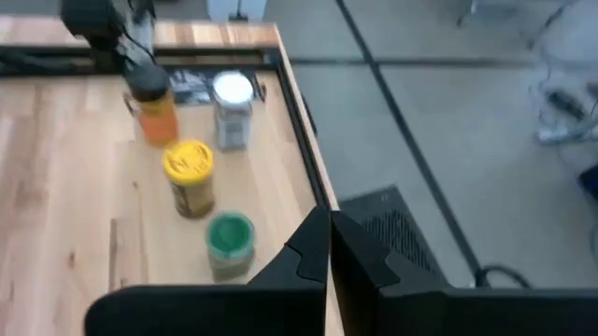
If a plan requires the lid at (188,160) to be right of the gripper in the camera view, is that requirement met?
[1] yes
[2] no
2
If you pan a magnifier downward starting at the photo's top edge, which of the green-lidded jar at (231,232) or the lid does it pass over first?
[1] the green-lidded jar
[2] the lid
2
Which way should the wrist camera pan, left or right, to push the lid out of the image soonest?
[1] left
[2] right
2
